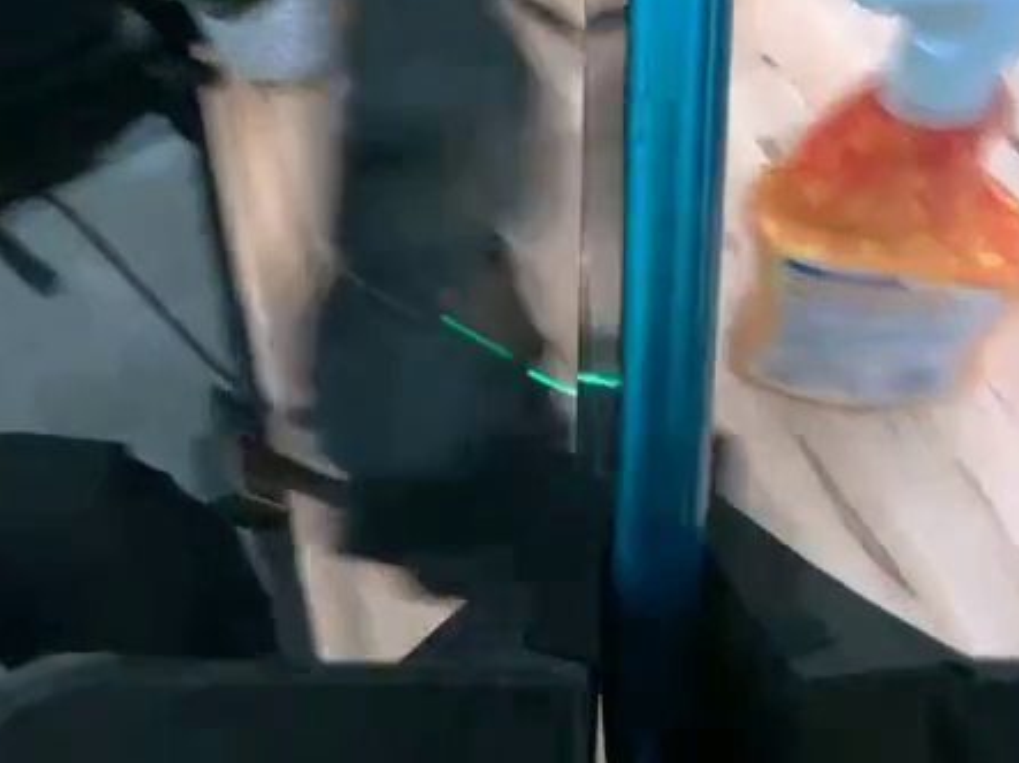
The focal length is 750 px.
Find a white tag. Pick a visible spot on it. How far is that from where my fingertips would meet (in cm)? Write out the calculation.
Where the fingertips would meet: at (626, 502), depth ~ 10.9 cm
White tag: at (875, 338), depth ~ 33.3 cm
Forward = object depth - fingertip depth = 33.3 - 10.9 = 22.4 cm
Right of the fingertips ~ 13.3 cm
Down from the fingertips ~ -3.5 cm
Straight-line distance = sqrt(forward**2 + right**2 + down**2) = sqrt(22.4**2 + 13.3**2 + (-3.5)**2) = 26.3 cm
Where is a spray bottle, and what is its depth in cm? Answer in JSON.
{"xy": [900, 244], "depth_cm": 27.6}
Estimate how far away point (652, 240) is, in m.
0.070
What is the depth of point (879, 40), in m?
0.497
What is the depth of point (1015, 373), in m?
0.395
